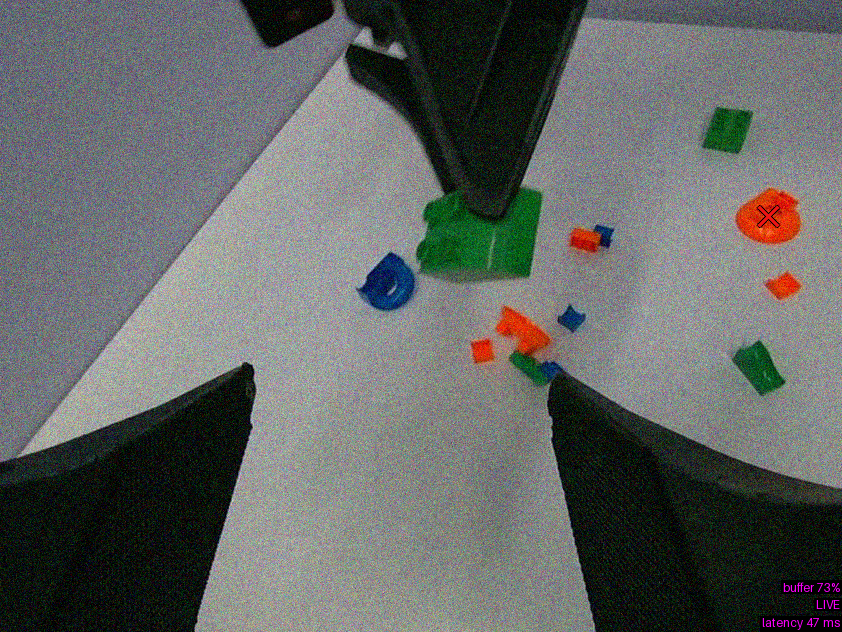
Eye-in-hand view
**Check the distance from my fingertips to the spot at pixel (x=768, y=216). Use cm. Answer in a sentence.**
The gap is 40.2 centimeters.

